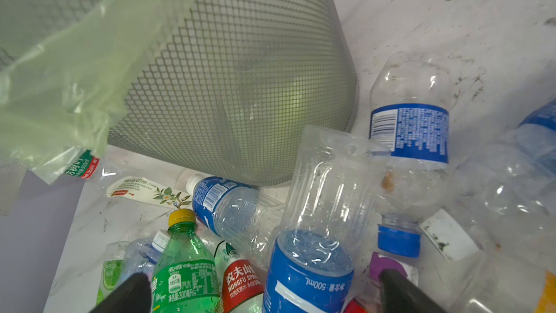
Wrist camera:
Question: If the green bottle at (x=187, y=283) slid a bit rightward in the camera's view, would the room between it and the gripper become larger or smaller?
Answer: Smaller

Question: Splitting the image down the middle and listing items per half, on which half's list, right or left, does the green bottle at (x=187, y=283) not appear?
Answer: Right

